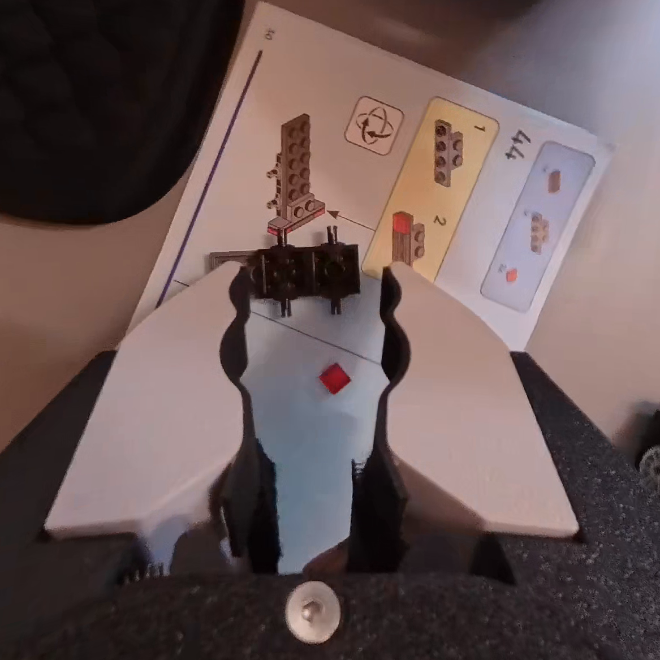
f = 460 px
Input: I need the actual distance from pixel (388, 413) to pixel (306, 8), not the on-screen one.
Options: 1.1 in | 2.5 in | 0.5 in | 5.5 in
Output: 5.5 in
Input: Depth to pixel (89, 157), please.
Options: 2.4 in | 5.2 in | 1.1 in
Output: 5.2 in
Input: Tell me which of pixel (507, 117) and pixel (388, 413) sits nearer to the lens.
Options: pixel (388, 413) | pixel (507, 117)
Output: pixel (388, 413)
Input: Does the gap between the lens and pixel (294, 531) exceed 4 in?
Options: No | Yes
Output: Yes
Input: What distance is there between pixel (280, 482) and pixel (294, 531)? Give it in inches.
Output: 0.7 in
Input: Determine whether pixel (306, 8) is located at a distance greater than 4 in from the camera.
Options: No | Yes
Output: Yes
